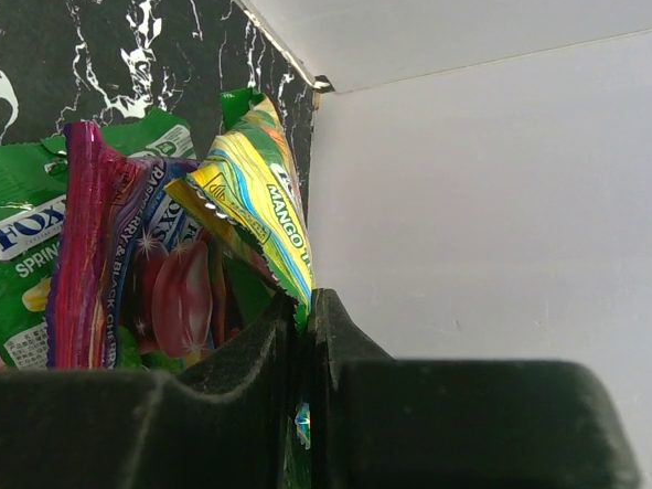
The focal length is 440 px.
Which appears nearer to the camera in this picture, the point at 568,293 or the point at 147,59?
the point at 147,59

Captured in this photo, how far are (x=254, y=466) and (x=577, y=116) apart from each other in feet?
1.62

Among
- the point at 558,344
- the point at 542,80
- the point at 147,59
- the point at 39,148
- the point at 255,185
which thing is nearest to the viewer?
the point at 255,185

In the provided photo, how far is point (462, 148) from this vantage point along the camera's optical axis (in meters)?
0.49

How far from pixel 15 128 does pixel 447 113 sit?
427mm

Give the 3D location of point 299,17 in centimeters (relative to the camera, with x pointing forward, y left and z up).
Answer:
(44.1, 2.7, 23.2)

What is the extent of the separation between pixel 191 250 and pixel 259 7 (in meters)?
0.34

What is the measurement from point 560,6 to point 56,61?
17.25 inches

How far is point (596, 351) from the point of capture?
0.39 meters

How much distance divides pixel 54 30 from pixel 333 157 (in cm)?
35.9

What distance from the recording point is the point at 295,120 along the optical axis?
469 millimetres

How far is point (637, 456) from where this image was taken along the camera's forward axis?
0.03 meters

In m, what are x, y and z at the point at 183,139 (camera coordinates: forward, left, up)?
(0.224, 0.073, 0.054)

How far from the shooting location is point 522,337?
0.41 metres

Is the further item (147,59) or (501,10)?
(501,10)

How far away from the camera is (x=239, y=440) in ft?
0.18

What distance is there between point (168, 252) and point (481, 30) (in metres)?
0.43

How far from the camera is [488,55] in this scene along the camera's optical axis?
49.1cm

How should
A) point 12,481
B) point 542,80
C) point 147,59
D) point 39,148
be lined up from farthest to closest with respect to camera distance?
point 542,80 > point 147,59 > point 39,148 > point 12,481

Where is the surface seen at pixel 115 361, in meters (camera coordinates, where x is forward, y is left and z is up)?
(0.150, 0.073, -0.041)

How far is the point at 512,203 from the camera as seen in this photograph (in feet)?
1.47

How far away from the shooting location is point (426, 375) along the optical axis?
0.110 feet

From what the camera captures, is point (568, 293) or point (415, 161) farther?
point (415, 161)
